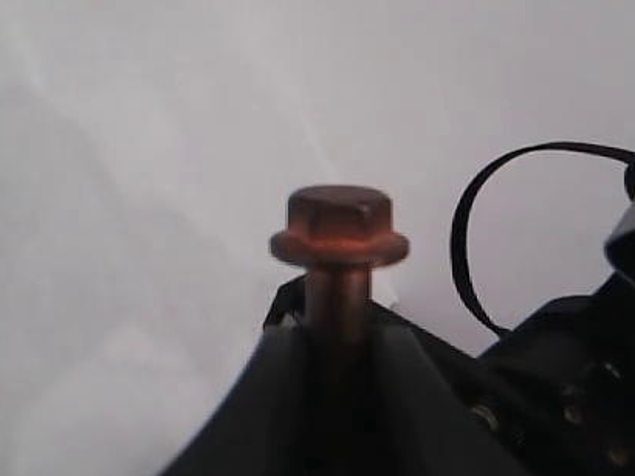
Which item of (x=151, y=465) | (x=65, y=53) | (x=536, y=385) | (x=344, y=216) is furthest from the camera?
(x=65, y=53)

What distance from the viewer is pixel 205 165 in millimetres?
531

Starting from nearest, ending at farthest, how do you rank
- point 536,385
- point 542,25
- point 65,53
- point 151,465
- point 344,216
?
point 344,216
point 536,385
point 151,465
point 65,53
point 542,25

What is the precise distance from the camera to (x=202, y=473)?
7.9 centimetres

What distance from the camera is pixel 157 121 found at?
0.50 metres

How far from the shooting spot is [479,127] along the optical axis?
2.318 feet

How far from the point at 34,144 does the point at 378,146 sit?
0.41 m

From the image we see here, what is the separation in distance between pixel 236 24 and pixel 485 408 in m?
0.56

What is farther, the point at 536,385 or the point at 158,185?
the point at 158,185

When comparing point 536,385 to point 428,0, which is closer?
point 536,385

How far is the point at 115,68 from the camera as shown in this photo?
47.6 cm

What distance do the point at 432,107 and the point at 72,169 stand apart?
40.3cm

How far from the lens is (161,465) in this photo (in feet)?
1.24

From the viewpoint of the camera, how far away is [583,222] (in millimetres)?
700

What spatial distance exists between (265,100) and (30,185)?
1.106 ft

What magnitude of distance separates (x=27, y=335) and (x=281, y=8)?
18.98 inches

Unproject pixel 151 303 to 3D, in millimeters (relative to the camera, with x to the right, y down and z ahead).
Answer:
(-90, 35, 419)

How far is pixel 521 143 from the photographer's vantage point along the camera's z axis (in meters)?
0.70

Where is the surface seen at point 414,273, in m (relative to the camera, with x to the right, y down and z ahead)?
(0.098, 0.036, 0.773)

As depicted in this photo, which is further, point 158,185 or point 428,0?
point 428,0

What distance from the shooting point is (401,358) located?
10.4 cm

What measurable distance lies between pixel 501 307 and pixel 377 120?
0.22 m

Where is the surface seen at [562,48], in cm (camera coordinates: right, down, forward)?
(21.6, -16.7, 66.2)
